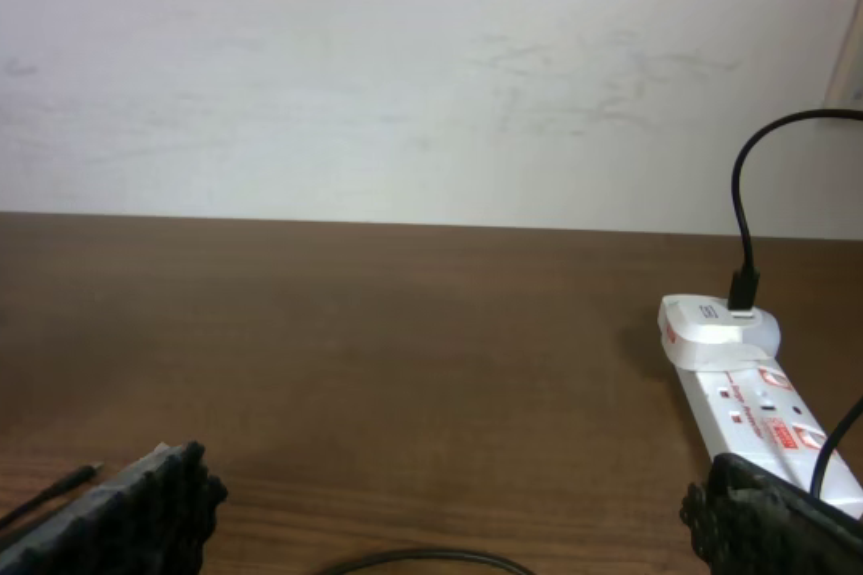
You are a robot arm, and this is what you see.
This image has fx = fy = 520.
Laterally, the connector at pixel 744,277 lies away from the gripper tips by 7.3in to the right.
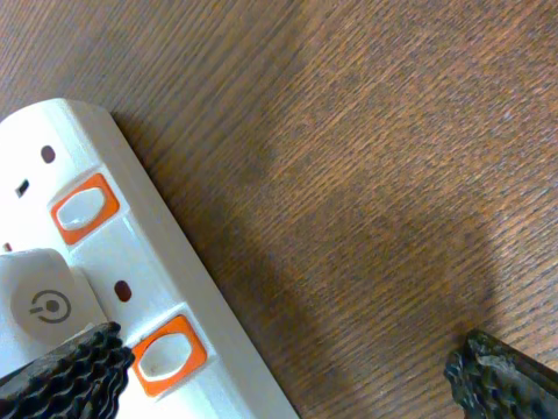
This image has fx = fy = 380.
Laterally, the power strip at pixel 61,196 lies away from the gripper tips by 3.1in to the left.
